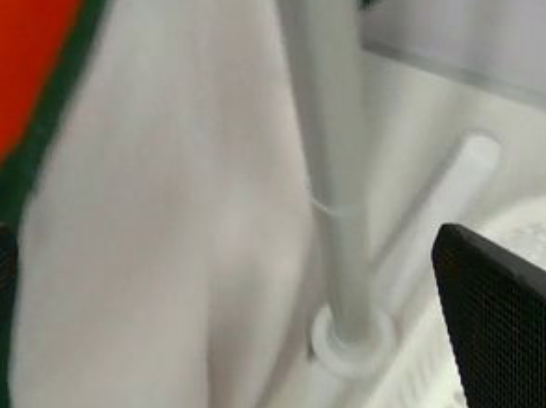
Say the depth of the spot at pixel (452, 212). 54.0cm.
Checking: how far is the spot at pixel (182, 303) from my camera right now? 33.7cm.
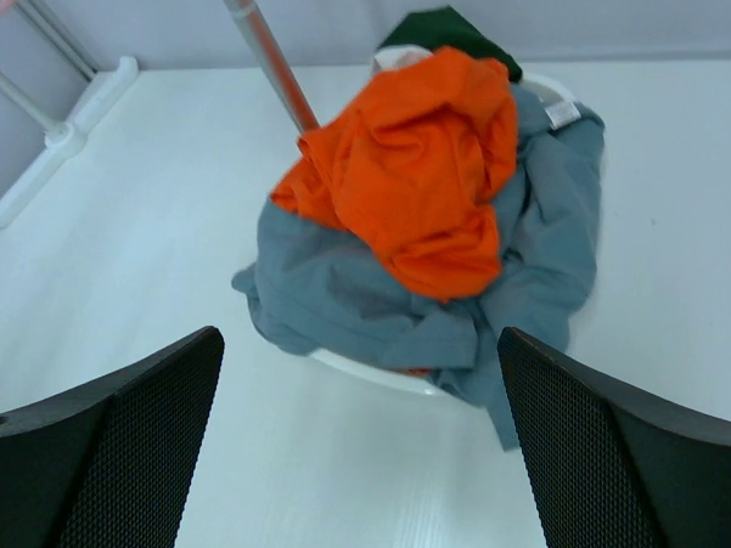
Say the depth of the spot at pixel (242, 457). 47.3cm.
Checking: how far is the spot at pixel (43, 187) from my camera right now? 77.1cm.
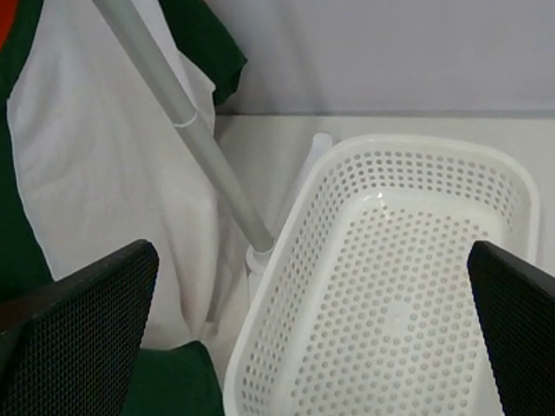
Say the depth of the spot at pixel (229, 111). 82.5cm.
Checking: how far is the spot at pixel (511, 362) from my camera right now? 11.7cm.
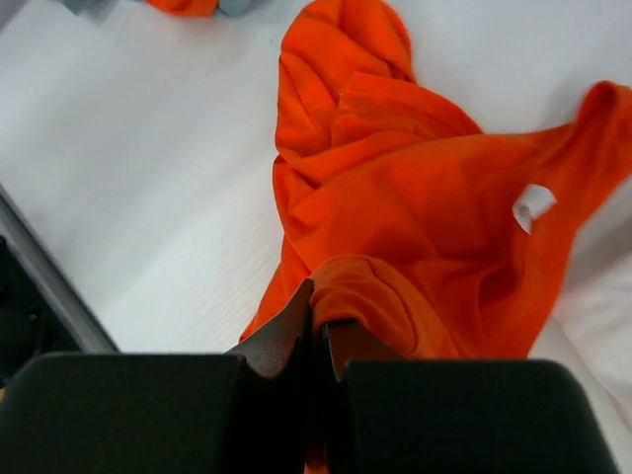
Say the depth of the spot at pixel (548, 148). 25.9cm.
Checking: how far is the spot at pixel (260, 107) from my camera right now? 34.2cm.
